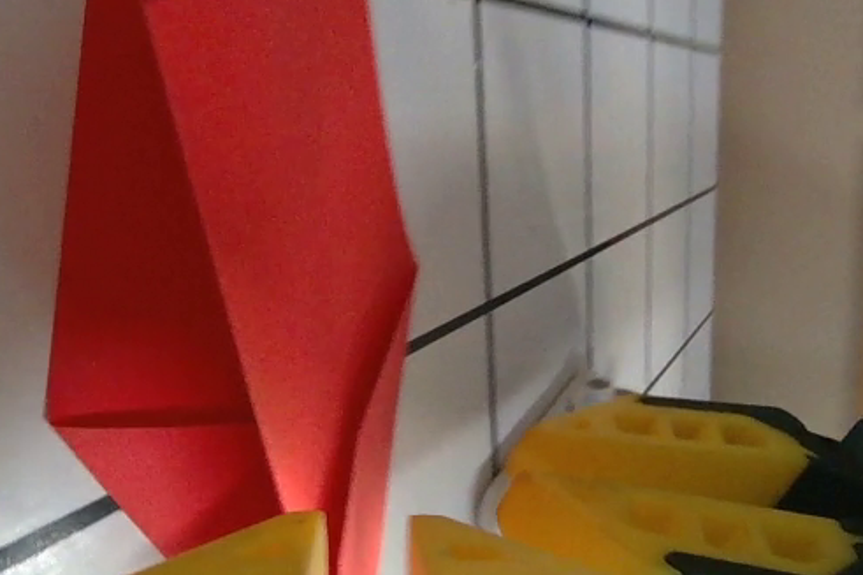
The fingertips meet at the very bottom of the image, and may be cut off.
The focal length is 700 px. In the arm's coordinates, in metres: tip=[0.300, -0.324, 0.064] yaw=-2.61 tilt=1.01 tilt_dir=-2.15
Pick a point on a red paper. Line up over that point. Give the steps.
Red paper: at (203, 368)
Where the gripper would land: (144, 479)
Error right in the picture ≈ 0.008 m
Error up in the picture ≈ 0.020 m
Picture right, in the arm's axes = (cos(yaw), sin(yaw)) = (cos(-2.61), sin(-2.61)) = (-0.862, -0.507)
Picture up, in the arm's axes = (-sin(yaw), cos(yaw)) = (0.507, -0.862)
Move = error right * picture right + error up * picture up = 0.008 * (-0.862, -0.507) + 0.020 * (0.507, -0.862) = (0.003, -0.021) m
Goal = tip + move = (0.300, -0.324) + (0.003, -0.021) = (0.303, -0.345) m
Length of the move = sqrt(0.003^2 + (-0.021)^2) = 0.021 m
Already lined up (within 0.02 m)? 0.021 >= 0.02, so no
